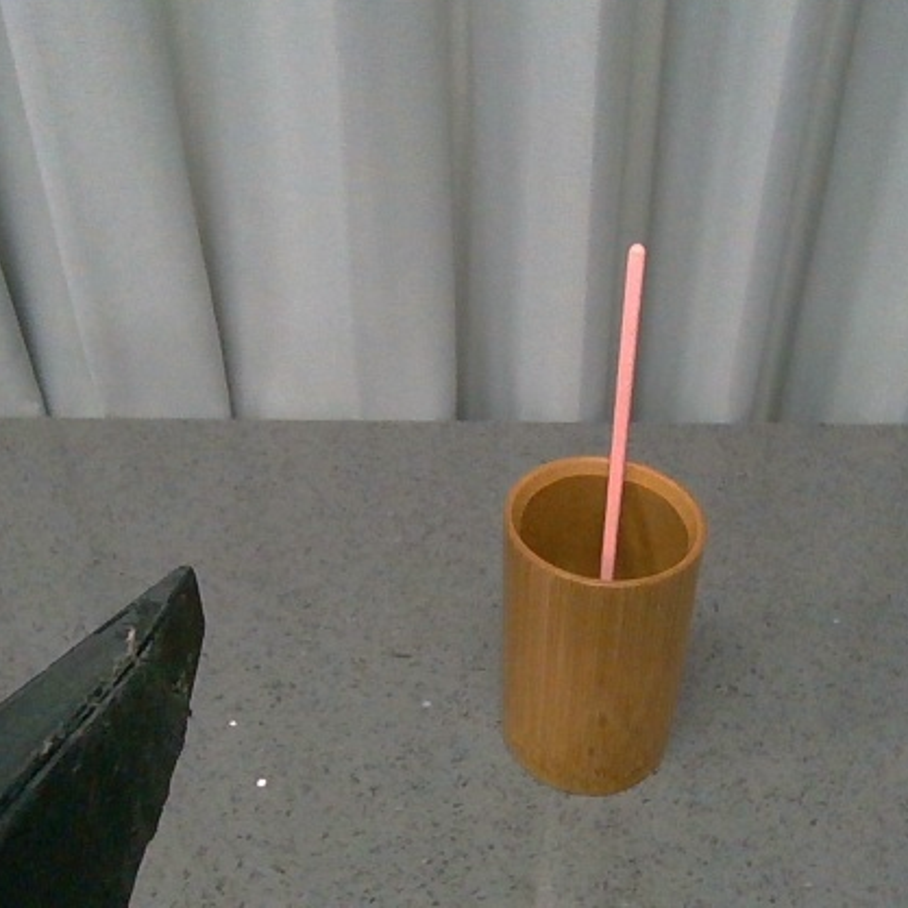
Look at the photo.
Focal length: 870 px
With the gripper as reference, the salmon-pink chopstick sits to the right.
